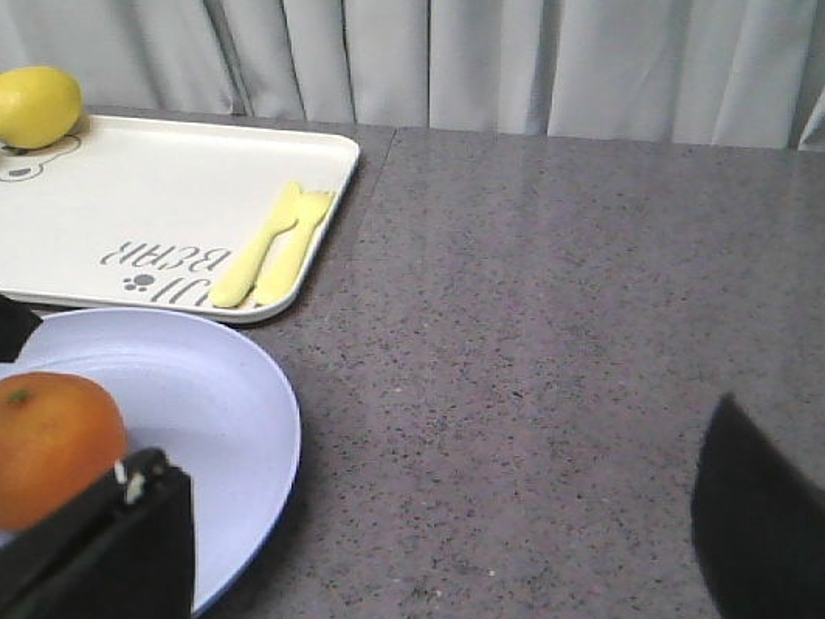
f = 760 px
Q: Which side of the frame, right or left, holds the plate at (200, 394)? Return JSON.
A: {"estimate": "left"}
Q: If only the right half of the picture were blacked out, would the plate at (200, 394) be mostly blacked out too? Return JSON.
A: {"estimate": "no"}
